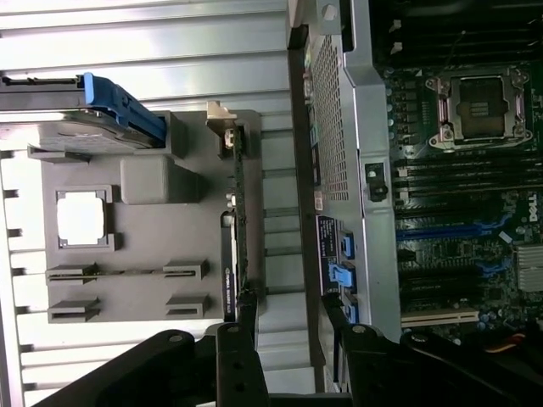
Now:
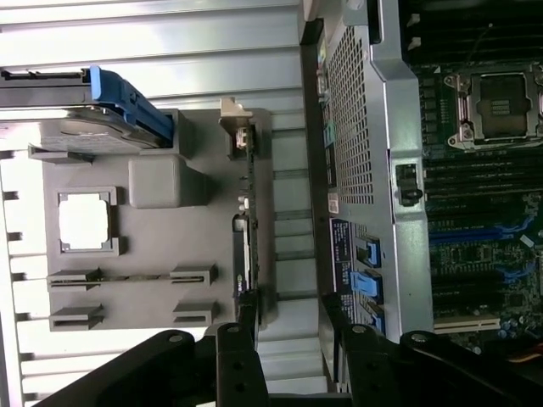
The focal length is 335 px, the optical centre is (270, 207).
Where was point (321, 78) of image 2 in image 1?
[307, 81]
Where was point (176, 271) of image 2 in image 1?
[168, 266]
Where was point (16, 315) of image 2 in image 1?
[16, 308]
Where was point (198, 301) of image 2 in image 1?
[190, 294]
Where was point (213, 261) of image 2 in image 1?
[204, 256]
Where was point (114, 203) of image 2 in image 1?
[109, 200]
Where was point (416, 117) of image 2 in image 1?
[383, 119]
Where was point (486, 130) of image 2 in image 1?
[465, 130]
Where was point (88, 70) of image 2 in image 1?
[82, 77]
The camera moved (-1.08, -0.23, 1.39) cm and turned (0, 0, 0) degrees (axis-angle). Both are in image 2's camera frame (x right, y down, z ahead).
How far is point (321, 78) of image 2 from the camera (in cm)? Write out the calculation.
Same point in image 1: (307, 81)
Lens distortion: small
Without the rotation = (307, 81) rotated by (0, 0, 0) degrees = (307, 81)
Disparity in x = 307 - 321 = -14 px
Pixels from centre = 307 - 270 = 37 px
Depth = (focal length · move right - pixels from centre · move ahead) / disparity = (335 · (-1.08) - 37 · 1.39) / (-14) = (-361.8 - 51.43) / (-14) = -413.23 / (-14) = 29.5 cm
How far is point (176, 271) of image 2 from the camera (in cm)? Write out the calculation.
Same point in image 1: (168, 266)
Lens distortion: small
Without the rotation = (168, 266) rotated by (0, 0, 0) degrees = (168, 266)
Disparity in x = 168 - 176 = -8 px, too small to triangulate
Depth ≈ 29.7 cm
